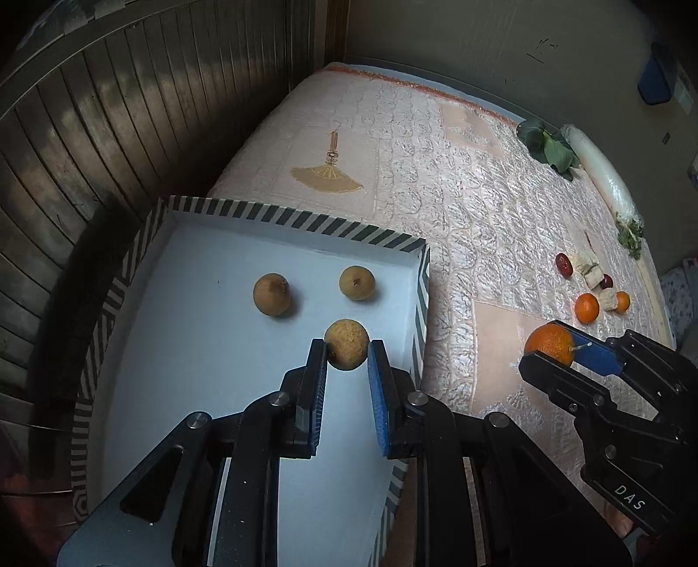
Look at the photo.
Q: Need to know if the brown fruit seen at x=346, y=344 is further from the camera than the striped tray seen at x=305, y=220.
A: No.
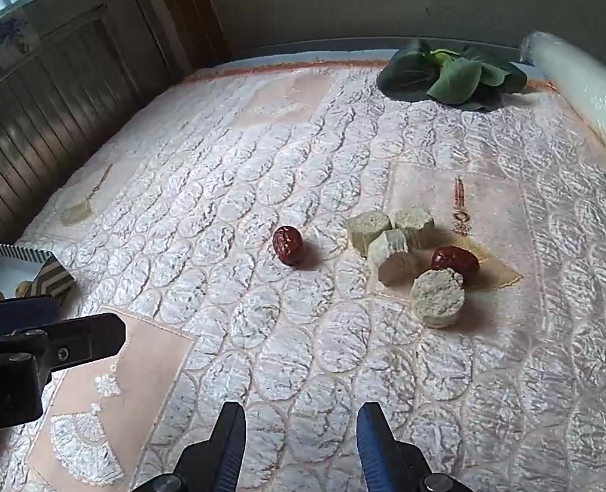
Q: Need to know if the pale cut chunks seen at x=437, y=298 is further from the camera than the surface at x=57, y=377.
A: No.
